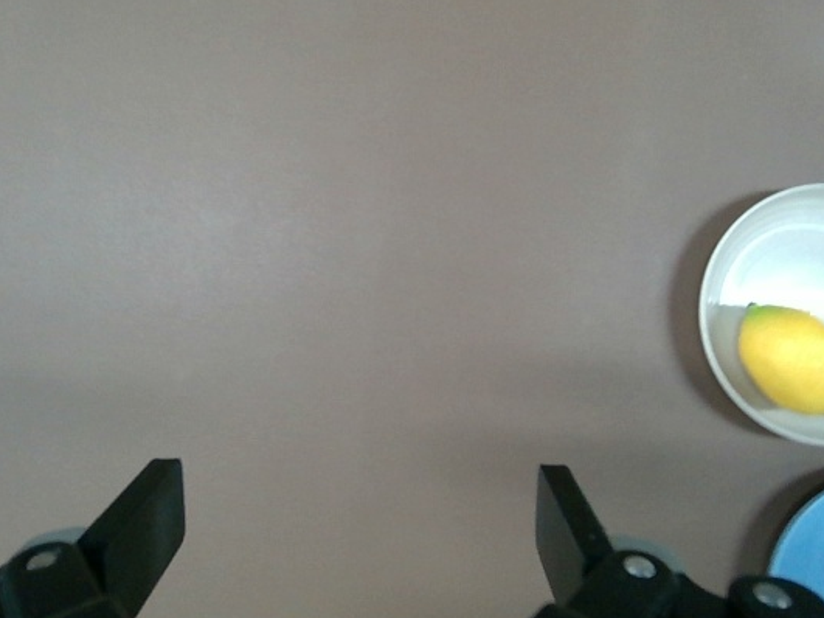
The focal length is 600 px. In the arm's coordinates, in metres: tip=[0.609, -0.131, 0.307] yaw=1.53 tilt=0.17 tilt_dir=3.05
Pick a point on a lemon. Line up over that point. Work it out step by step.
Lemon: at (795, 359)
Where the gripper would land: (384, 379)
Error right in the picture: about 0.295 m
Error up in the picture: about 0.012 m
Picture right, in the arm's axes = (cos(yaw), sin(yaw)) = (cos(1.53), sin(1.53)) = (0.041, 0.999)
Picture up, in the arm's axes = (-sin(yaw), cos(yaw)) = (-0.999, 0.041)
Move = error right * picture right + error up * picture up = 0.295 * (0.041, 0.999) + 0.012 * (-0.999, 0.041) = (0.000, 0.295) m
Target = tip + move = (0.609, -0.131) + (0.000, 0.295) = (0.609, 0.164) m
Distance to move = sqrt(0.000^2 + 0.295^2) = 0.295 m
Lined up before moving (within 0.02 m)? 0.295 >= 0.02, so no
